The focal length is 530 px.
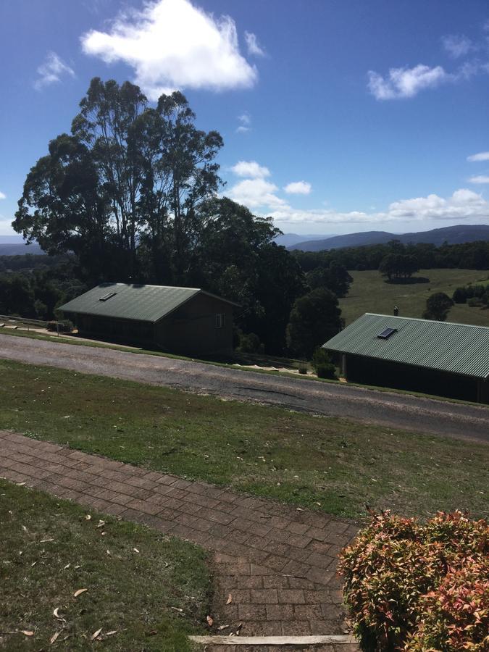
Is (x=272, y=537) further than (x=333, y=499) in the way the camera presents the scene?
No

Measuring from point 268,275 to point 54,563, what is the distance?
2085 inches

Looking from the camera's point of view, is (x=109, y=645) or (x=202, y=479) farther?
(x=202, y=479)

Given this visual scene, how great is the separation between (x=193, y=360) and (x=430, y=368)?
38.9 ft

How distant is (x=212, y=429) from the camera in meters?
12.2

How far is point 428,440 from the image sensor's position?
14.6 m

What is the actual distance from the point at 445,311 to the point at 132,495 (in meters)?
74.9

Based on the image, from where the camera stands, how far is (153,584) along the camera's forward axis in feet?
18.4

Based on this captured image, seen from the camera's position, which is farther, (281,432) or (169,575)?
(281,432)

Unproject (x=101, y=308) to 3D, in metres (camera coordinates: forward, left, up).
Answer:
(35.84, 9.77, 1.16)

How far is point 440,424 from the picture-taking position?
17.5 meters

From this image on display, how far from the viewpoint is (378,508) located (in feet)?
26.8

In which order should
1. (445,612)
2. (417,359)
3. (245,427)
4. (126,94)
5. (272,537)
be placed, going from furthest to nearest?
(126,94) > (417,359) > (245,427) > (272,537) > (445,612)

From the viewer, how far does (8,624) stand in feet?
15.5

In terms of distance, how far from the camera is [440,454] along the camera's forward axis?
1273 centimetres

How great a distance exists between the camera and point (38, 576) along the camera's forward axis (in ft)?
18.0

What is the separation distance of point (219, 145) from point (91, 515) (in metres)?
47.9

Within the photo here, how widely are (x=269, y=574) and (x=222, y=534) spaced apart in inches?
43.2

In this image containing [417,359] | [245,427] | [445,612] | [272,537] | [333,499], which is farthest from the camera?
[417,359]

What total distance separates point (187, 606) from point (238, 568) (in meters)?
1.00

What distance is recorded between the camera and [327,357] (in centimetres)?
2947

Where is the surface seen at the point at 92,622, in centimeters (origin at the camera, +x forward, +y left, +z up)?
(484, 140, -273)

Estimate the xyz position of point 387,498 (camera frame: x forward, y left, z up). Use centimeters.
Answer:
(865, -236, -284)
